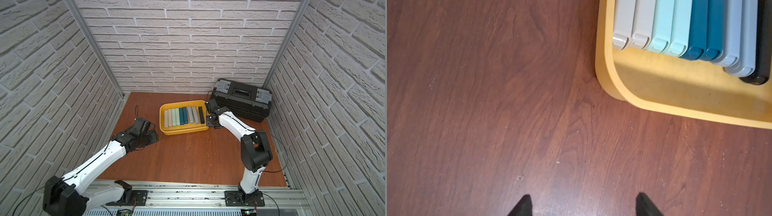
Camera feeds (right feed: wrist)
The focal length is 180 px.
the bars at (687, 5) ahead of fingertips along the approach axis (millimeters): 200
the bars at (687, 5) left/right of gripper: right
